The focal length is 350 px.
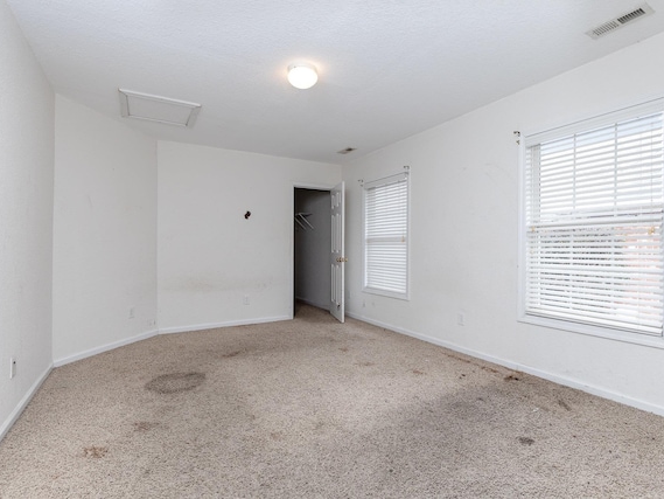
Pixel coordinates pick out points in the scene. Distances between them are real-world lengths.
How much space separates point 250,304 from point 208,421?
3.02 metres

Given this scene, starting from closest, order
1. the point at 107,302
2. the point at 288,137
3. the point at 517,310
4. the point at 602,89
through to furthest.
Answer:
the point at 602,89, the point at 517,310, the point at 107,302, the point at 288,137

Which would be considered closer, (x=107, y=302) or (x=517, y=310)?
(x=517, y=310)

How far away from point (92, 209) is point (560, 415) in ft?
14.3

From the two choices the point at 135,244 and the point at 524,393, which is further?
the point at 135,244

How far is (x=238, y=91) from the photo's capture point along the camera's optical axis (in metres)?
3.15

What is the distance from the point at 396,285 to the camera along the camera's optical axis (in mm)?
4738

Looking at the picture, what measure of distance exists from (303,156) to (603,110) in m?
3.67

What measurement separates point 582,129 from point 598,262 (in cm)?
103

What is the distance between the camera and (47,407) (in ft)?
7.79

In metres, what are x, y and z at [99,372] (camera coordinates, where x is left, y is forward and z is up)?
(2.03, 3.07, -1.07)

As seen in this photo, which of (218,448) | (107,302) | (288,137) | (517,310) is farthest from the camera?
(288,137)

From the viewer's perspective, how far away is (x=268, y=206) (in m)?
5.30

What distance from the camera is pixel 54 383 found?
279 centimetres

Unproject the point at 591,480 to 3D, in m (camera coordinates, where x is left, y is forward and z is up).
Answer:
(-1.21, 1.66, -1.08)

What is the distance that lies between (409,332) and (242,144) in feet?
10.8

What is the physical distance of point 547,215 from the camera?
3.00 meters

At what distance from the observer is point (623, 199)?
2540mm

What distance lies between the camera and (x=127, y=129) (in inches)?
158

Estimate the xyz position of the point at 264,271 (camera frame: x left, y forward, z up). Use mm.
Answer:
(1016, 5280, -332)

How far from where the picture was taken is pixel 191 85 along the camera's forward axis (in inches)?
119

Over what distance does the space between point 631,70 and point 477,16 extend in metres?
1.26

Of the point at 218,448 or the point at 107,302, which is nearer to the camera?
the point at 218,448
